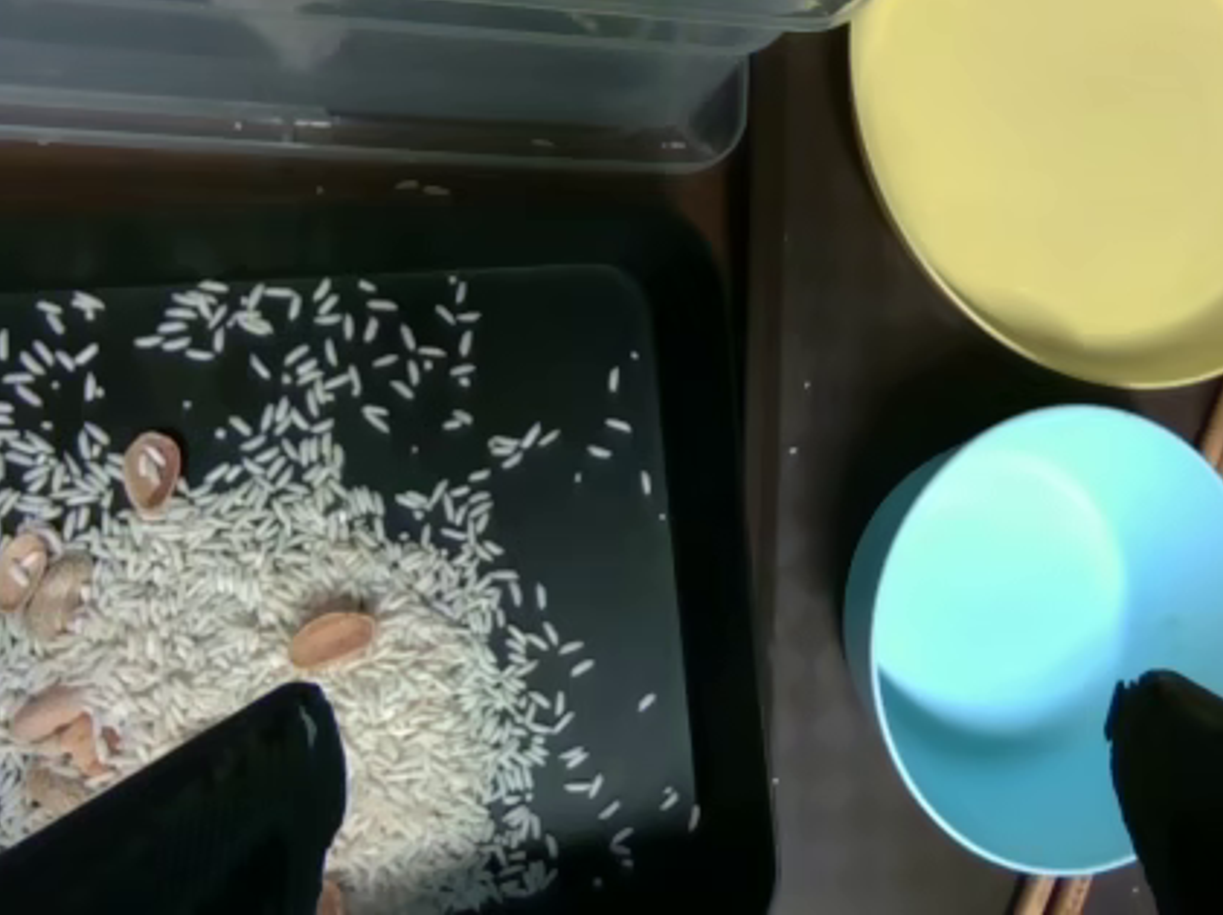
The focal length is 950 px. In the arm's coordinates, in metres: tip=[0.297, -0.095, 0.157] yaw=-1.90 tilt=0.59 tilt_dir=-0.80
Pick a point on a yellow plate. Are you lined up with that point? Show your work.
Yellow plate: at (1114, 106)
Going straight down, the gripper lands at: (535, 559)
Offset right in the image: about 0.181 m
Offset up in the image: about 0.143 m
Image right, in the arm's axes = (cos(yaw), sin(yaw)) = (cos(-1.90), sin(-1.90)) = (-0.323, -0.946)
Image up, in the arm's axes = (-sin(yaw), cos(yaw)) = (0.946, -0.323)
Move = offset right * image right + offset up * image up = 0.181 * (-0.323, -0.946) + 0.143 * (0.946, -0.323) = (0.077, -0.217) m
Target = tip + move = (0.297, -0.095) + (0.077, -0.217) = (0.374, -0.312) m
Length of the move = sqrt(0.077^2 + (-0.217)^2) = 0.230 m
Lined up (within 0.02 m)? 0.230 >= 0.02, so no
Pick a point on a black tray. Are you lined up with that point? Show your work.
Black tray: at (599, 294)
Going straight down, the gripper lands at: (535, 559)
Offset right in the image: about 0.016 m
Offset up in the image: about 0.072 m
Image right, in the arm's axes = (cos(yaw), sin(yaw)) = (cos(-1.90), sin(-1.90)) = (-0.323, -0.946)
Image up, in the arm's axes = (-sin(yaw), cos(yaw)) = (0.946, -0.323)
Move = offset right * image right + offset up * image up = 0.016 * (-0.323, -0.946) + 0.072 * (0.946, -0.323) = (0.063, -0.038) m
Target = tip + move = (0.297, -0.095) + (0.063, -0.038) = (0.360, -0.133) m
Length of the move = sqrt(0.063^2 + (-0.038)^2) = 0.074 m
Lined up (within 0.02 m)? 0.074 >= 0.02, so no
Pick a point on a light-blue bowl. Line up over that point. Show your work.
Light-blue bowl: at (1055, 576)
Going straight down, the gripper lands at: (535, 559)
Offset right in the image: about 0.158 m
Offset up in the image: about -0.007 m
Image right, in the arm's axes = (cos(yaw), sin(yaw)) = (cos(-1.90), sin(-1.90)) = (-0.323, -0.946)
Image up, in the arm's axes = (-sin(yaw), cos(yaw)) = (0.946, -0.323)
Move = offset right * image right + offset up * image up = 0.158 * (-0.323, -0.946) + (-0.007) * (0.946, -0.323) = (-0.058, -0.147) m
Target = tip + move = (0.297, -0.095) + (-0.058, -0.147) = (0.239, -0.242) m
Length of the move = sqrt((-0.058)^2 + (-0.147)^2) = 0.158 m
Lined up before moving (within 0.02 m)? 0.158 >= 0.02, so no
